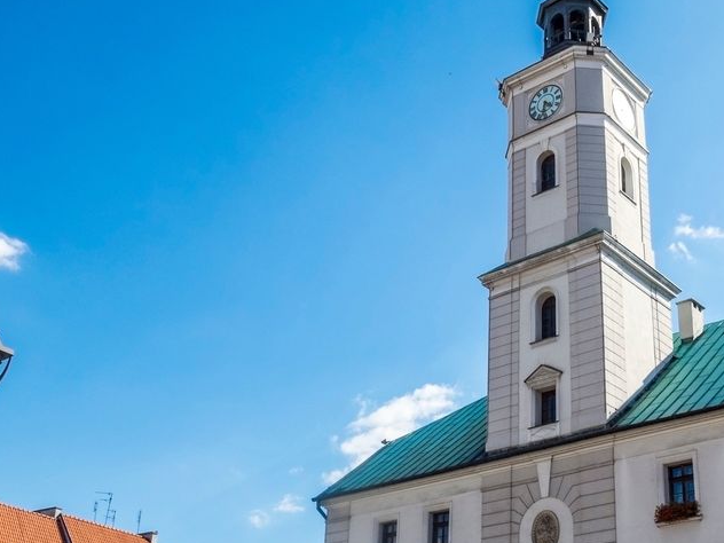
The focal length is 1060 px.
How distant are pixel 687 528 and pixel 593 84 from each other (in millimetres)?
17306

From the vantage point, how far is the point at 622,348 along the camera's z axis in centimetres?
3351

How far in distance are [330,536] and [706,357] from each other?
48.7 ft

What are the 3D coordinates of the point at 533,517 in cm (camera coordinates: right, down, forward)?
(523, 748, 3170)

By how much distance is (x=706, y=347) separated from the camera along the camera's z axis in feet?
112

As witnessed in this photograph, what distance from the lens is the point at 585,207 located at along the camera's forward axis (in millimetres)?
36127

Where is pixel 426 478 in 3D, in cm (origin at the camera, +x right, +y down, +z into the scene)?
(219, 697, 3537)

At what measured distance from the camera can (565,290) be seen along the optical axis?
35.0m

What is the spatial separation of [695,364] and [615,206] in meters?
6.58

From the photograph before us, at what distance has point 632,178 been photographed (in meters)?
38.3

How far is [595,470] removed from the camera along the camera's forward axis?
30.8 metres

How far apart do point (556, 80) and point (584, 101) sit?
1.81m

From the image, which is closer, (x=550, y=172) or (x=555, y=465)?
(x=555, y=465)

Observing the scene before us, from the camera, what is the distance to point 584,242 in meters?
34.7

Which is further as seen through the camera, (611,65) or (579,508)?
(611,65)

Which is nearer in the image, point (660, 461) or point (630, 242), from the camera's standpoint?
point (660, 461)

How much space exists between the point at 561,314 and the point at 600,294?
1553mm

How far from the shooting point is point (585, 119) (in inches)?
1485

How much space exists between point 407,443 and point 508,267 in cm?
816

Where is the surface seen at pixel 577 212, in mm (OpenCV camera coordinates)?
(7337, -1985, 36095)

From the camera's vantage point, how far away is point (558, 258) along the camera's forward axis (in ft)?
117
